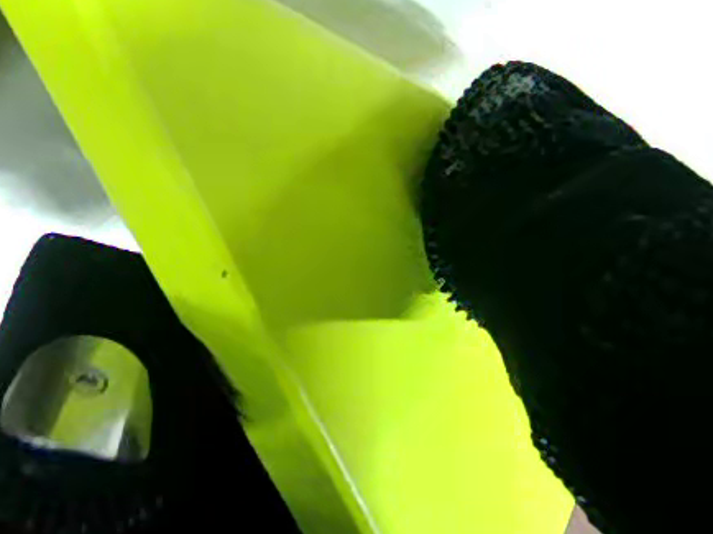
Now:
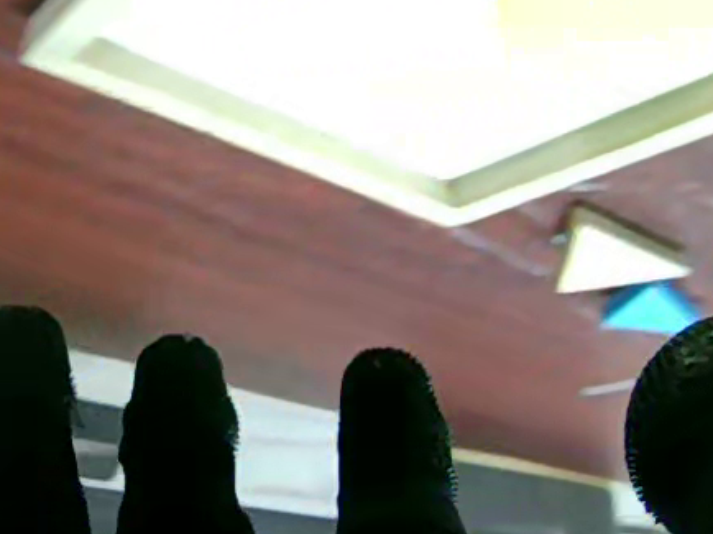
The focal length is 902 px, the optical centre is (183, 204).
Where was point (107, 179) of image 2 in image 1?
out of view
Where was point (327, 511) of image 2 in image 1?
out of view
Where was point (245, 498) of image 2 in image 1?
out of view
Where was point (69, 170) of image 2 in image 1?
out of view
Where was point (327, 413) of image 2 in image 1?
out of view
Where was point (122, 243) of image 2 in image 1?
out of view
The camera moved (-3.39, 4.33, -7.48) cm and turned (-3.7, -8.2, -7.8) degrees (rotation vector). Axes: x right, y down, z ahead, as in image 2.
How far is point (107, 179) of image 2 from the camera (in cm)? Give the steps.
Match in image 1: out of view, so can't triangulate
Estimated depth ≈ 32.8 cm
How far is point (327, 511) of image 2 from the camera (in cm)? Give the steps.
Match in image 1: out of view, so can't triangulate
Estimated depth ≈ 67.4 cm
